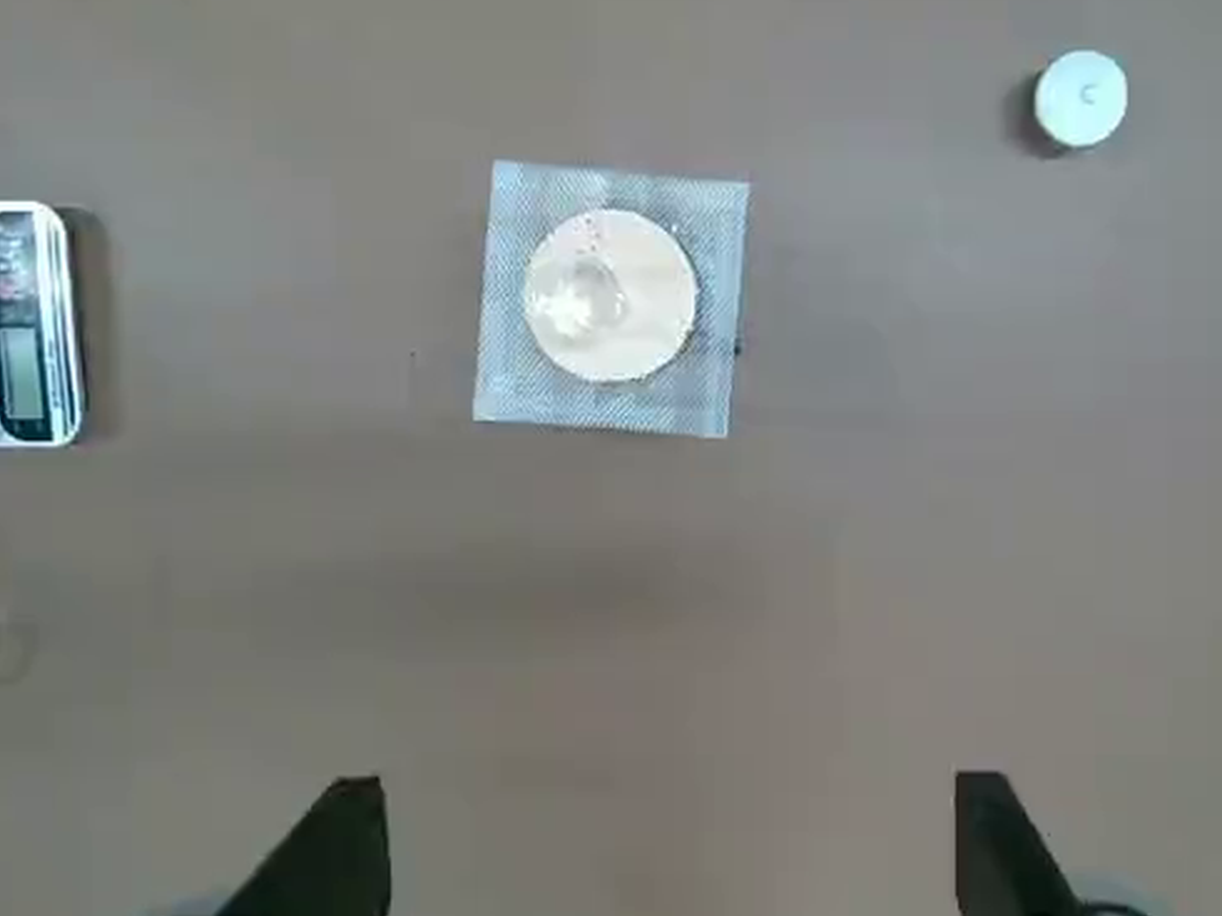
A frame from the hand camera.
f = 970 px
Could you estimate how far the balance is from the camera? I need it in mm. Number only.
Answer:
584
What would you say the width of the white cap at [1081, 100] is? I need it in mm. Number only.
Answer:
49
